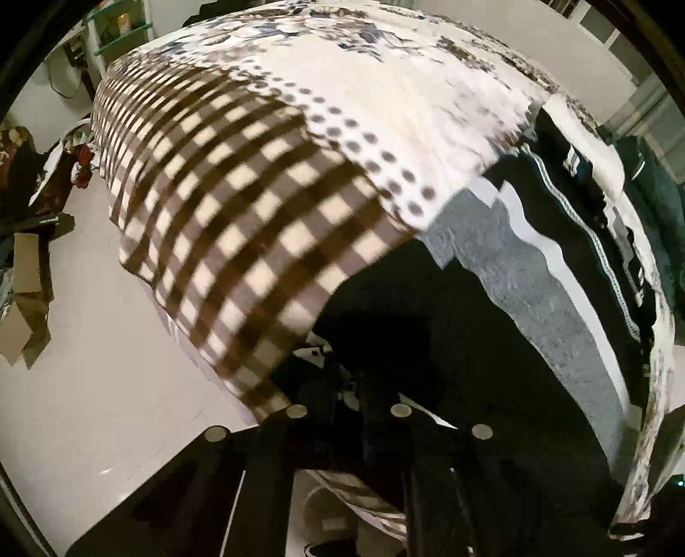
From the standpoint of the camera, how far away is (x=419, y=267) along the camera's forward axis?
16.6 centimetres

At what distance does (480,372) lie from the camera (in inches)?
5.69

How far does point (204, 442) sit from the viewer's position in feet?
0.206

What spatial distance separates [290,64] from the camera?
7.85 inches

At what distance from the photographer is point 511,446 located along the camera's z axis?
0.055 m

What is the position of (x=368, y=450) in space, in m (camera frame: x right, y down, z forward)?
(0.008, 0.047, 0.065)

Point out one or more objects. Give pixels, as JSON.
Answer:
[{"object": "small knitted sweater", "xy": [534, 274]}, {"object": "blanket-covered bed", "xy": [342, 107]}]

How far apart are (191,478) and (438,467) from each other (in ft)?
0.220

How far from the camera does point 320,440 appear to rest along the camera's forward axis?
0.072 m

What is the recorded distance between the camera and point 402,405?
0.083m

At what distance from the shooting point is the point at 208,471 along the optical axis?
51mm

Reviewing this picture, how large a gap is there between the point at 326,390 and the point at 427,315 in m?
0.088

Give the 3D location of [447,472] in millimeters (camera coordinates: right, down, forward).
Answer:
(28, 49, 52)
